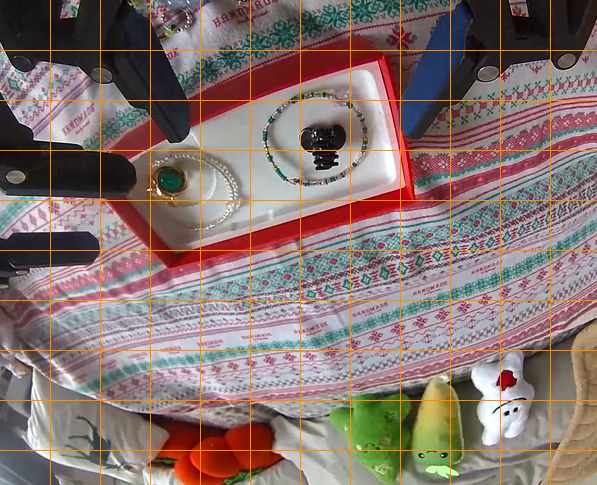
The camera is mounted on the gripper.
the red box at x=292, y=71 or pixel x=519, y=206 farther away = pixel x=519, y=206
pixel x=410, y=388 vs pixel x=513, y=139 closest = pixel x=513, y=139
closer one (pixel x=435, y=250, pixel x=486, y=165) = pixel x=486, y=165
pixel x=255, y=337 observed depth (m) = 0.368
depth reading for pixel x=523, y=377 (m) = 0.468
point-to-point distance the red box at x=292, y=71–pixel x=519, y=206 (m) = 0.233
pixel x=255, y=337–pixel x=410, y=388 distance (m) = 0.370
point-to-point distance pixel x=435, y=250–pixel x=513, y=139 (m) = 0.124
